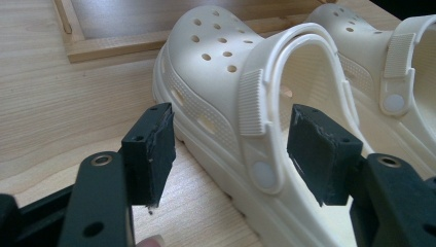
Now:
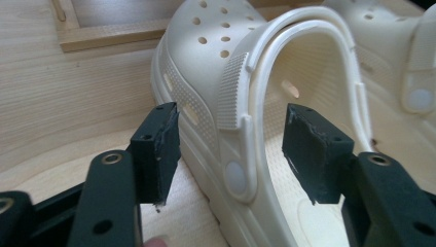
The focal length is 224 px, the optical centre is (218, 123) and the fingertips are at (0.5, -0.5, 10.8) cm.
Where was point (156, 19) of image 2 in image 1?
[156, 31]
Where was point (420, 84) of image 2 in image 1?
[394, 90]
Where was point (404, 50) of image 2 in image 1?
[381, 60]
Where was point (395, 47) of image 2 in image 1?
[373, 57]
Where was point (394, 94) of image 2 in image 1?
[373, 98]
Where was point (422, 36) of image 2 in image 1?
[394, 48]
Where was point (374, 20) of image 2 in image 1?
[355, 32]
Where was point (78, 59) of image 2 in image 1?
[84, 69]
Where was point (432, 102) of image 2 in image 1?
[405, 105]
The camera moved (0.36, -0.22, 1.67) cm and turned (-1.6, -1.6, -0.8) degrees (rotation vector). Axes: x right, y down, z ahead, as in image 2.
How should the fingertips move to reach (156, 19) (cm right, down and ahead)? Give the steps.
Same point in image 1: (156, 31)
Lens distortion: small
Corrected for the turn = (156, 31) rotated by (1.6, 1.6, 0.8) degrees = (163, 23)
Disparity in x = 163 - 156 = 7 px, too small to triangulate
Estimated depth ≈ 25.4 cm
Right of the camera ≈ -7.0 cm
Down from the camera ≈ -12.0 cm
From the fingertips = (right, down, depth) - fingertips = (-7.0, -12.0, 25.4) - (0.5, -0.5, 10.8) = (-7.5, -11.5, 14.6) cm
If I closed now, would that point be between the fingertips? no
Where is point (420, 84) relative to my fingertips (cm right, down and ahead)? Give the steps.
Same point in image 1: (394, 90)
Lens distortion: small
Corrected for the turn = (394, 90) rotated by (1.6, 1.6, 0.8) degrees = (406, 85)
Disparity in x = 406 - 420 = -14 px
Pixels from centre = 406 - 218 = 188 px
Depth = (focal length × move right - pixels from centre × move ahead) / disparity = (224 × 0.36 - 188 × 1.67) / (-14) = (80.64 - 313.96) / (-14) = -233.32 / (-14) = 16.7 cm
Right of the camera = (x - centre x) × depth / focal length = (420 - 218) × 16.7 / 224 = 15.1 cm
Down from the camera = (y - centre y) × depth / focal length = (84 - 123) × 16.7 / 224 = -2.9 cm
From the fingertips = (right, down, depth) - fingertips = (15.1, -2.9, 16.7) - (0.5, -0.5, 10.8) = (14.6, -2.4, 5.9) cm
If I closed now, would that point be between the fingertips? no
